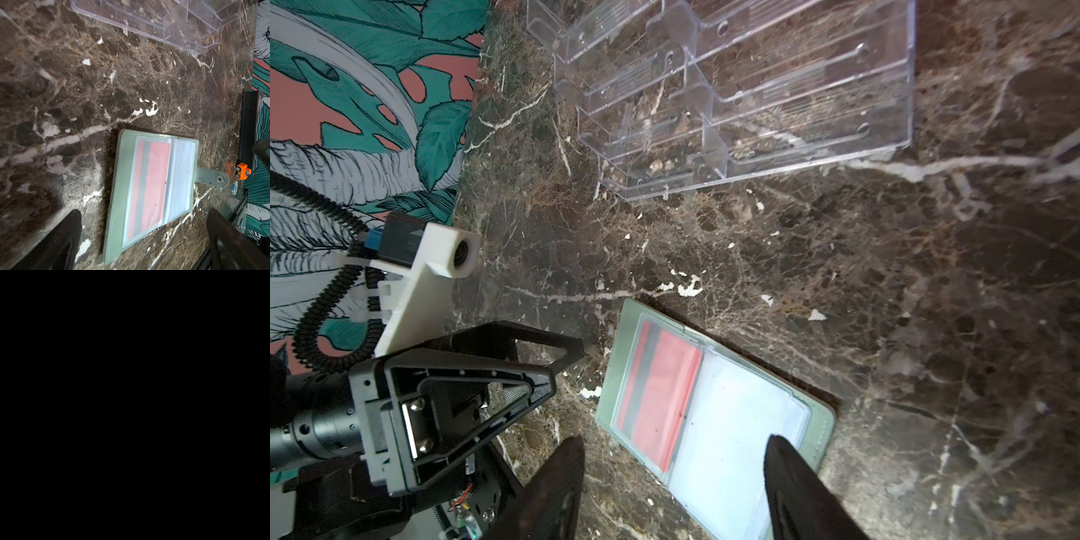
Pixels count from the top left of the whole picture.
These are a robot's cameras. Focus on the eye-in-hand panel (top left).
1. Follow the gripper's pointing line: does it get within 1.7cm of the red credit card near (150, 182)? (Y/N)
N
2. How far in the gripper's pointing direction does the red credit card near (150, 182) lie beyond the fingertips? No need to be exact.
6cm
